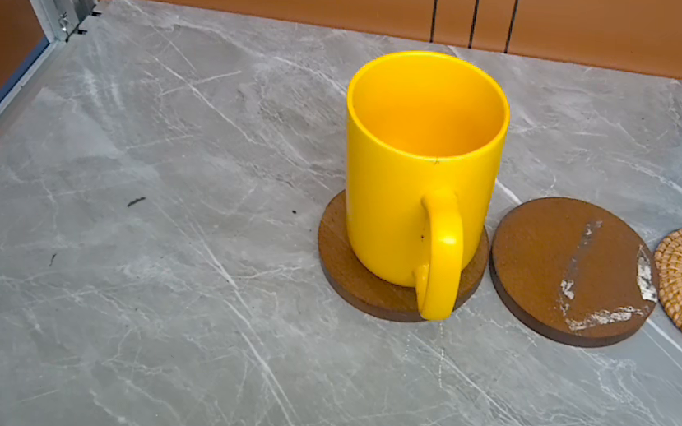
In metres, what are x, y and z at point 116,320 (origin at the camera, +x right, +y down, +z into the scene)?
(-0.124, 0.059, 0.331)

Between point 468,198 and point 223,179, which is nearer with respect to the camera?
point 468,198

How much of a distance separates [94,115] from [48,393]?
0.711 feet

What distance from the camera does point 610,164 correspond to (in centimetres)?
41.9

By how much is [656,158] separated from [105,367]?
41.1cm

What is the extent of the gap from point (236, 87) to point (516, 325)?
0.945 feet

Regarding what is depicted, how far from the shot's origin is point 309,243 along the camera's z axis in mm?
367

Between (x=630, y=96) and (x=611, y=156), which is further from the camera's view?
(x=630, y=96)

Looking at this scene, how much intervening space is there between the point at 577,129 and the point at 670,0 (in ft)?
0.51

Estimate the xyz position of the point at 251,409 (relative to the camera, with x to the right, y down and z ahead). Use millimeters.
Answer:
(-46, 97, 290)

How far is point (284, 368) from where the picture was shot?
306mm

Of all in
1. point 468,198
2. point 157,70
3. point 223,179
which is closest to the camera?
point 468,198

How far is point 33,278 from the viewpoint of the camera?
0.35m

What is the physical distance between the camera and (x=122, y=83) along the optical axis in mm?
481

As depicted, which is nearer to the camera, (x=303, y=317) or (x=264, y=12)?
(x=303, y=317)

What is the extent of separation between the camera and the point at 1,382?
0.31 metres

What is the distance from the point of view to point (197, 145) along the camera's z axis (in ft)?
1.42

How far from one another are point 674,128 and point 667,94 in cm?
4.7

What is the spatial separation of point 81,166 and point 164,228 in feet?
0.27

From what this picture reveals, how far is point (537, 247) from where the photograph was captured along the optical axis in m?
0.34

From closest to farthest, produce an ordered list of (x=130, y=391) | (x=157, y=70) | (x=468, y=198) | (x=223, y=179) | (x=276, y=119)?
(x=468, y=198) < (x=130, y=391) < (x=223, y=179) < (x=276, y=119) < (x=157, y=70)

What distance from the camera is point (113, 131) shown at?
0.44 m

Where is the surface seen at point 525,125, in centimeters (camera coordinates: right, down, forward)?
(15.2, -6.5, 45.0)
